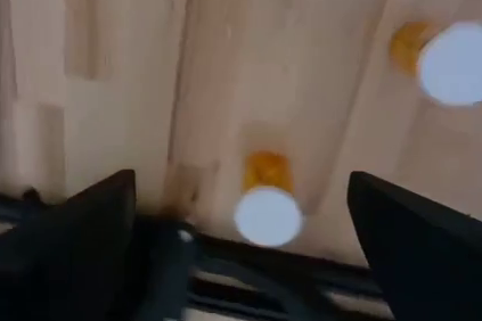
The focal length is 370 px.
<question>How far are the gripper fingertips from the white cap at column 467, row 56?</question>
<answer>171mm</answer>
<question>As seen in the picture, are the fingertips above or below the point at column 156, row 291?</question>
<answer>above</answer>
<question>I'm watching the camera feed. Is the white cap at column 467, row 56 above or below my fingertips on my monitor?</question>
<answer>above</answer>
